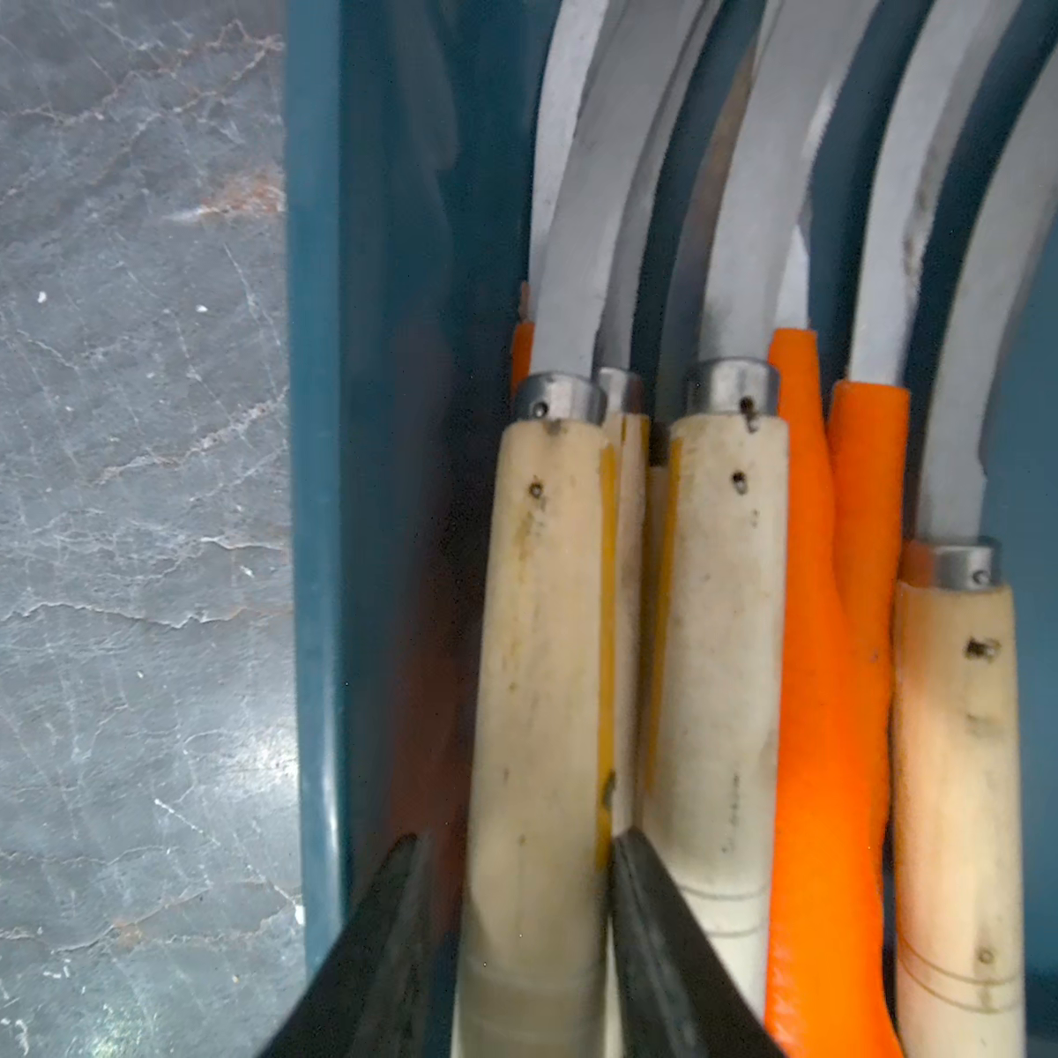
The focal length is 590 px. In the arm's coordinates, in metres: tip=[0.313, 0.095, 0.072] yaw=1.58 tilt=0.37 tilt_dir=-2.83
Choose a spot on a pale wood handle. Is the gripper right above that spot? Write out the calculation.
Pale wood handle: pixel (542, 641)
Going straight down, the gripper lands at: (525, 866)
Offset right in the picture ≈ 0.002 m
Offset up in the picture ≈ 0.035 m
Picture right, in the arm's axes = (cos(yaw), sin(yaw)) = (cos(1.58), sin(1.58)) = (-0.009, 1.000)
Picture up, in the arm's axes = (-sin(yaw), cos(yaw)) = (-1.000, -0.009)
Move = offset right × picture right + offset up × picture up = 0.002 × (-0.009, 1.000) + 0.035 × (-1.000, -0.009) = (-0.035, 0.002) m
Target = tip + move = (0.313, 0.095) + (-0.035, 0.002) = (0.278, 0.097) m
Distance to move = √((-0.035)² + 0.002²) = 0.035 m
Lined up (within 0.02 m)? 0.035 ≥ 0.02, so no
